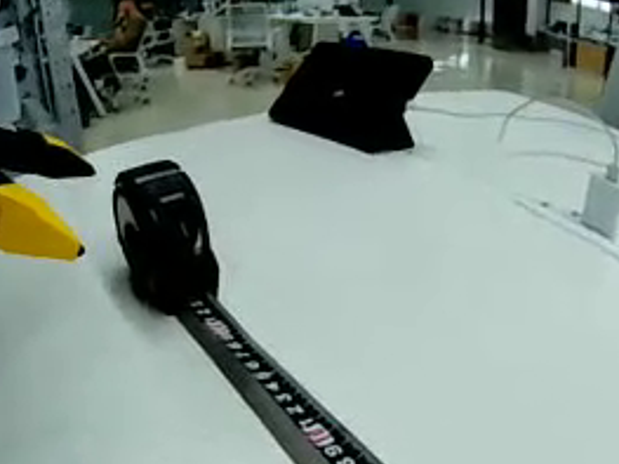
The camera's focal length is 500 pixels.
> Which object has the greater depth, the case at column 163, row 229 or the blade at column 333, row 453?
The case.
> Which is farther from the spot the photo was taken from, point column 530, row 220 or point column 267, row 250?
Point column 530, row 220.
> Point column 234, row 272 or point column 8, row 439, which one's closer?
Point column 8, row 439.
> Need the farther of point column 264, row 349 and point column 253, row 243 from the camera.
Point column 253, row 243.
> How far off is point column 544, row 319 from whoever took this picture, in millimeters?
305 mm.
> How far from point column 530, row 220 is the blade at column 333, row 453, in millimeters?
335 mm.
